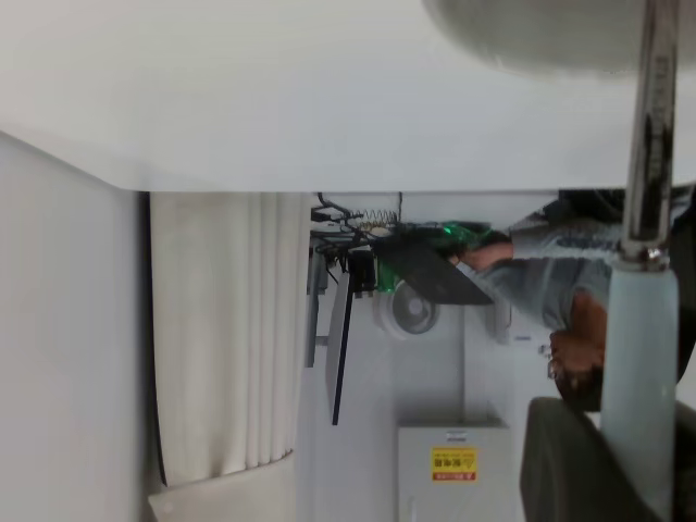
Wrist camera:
- farther one between the point at (510, 245) and the point at (251, 187): The point at (510, 245).
- the point at (404, 278) depth value: 6.5 feet.
- measured depth of the point at (380, 340): 10.5 feet.
- the point at (485, 461)/the point at (382, 237) closer to camera: The point at (382, 237).
- the point at (401, 268) depth from viewpoint: 6.3 feet.
- Distance (the point at (401, 268), the point at (510, 245)): 1.1 feet.
- Euclidean the point at (485, 461)–the point at (380, 340): 2.5 feet.
